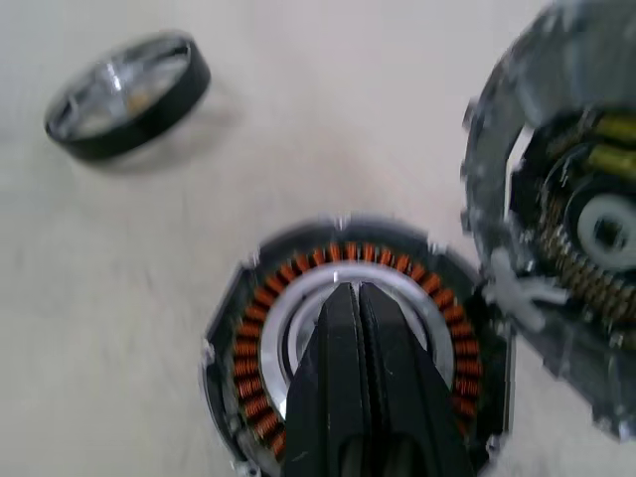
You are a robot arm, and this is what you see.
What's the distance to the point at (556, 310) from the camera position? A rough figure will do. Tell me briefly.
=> 9 cm from the camera.
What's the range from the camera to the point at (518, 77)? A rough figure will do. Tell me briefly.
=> Close to 8 cm.
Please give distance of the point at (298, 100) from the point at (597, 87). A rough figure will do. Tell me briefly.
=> Around 17 cm.
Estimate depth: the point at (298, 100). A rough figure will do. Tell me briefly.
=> I'd say 22 cm.
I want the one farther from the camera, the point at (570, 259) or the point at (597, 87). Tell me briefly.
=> Farther: the point at (570, 259)
